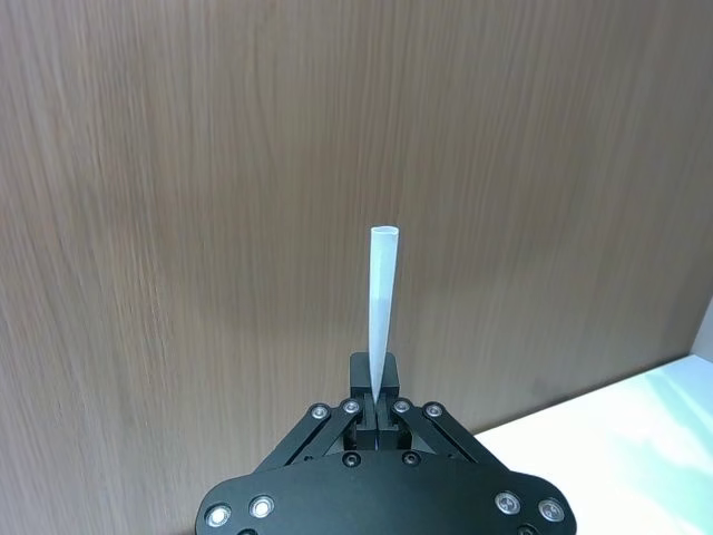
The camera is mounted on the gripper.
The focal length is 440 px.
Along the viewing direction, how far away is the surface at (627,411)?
0.531 m
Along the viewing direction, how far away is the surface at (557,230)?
0.374 m
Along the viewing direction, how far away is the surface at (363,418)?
0.139 m
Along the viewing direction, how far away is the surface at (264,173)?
0.251 m
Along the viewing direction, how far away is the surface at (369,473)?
0.102 m
